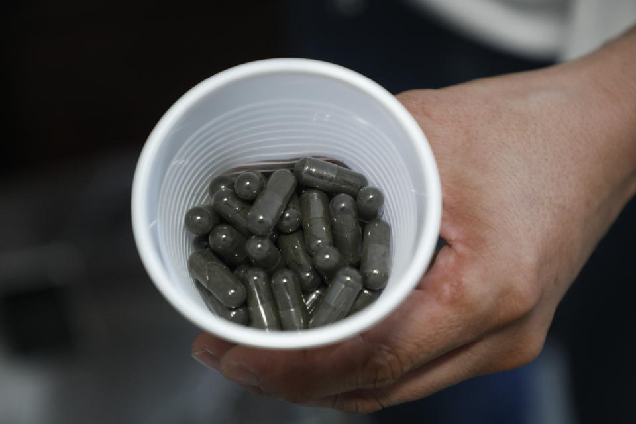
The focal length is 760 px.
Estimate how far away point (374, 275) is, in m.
0.189
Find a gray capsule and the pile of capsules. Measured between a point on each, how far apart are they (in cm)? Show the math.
Gray capsule: at (328, 177), depth ≈ 20.3 cm
Pile of capsules: at (289, 245), depth ≈ 20.5 cm
Gap across the image ≈ 2.1 cm
Depth gap = 20.5 - 20.3 = 0.2 cm
Total distance = √(gap across the image² + depth gap²) = √(2.1² + 0.2²) = 2.1 cm
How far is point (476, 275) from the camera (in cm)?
18.9
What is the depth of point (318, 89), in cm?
18.5
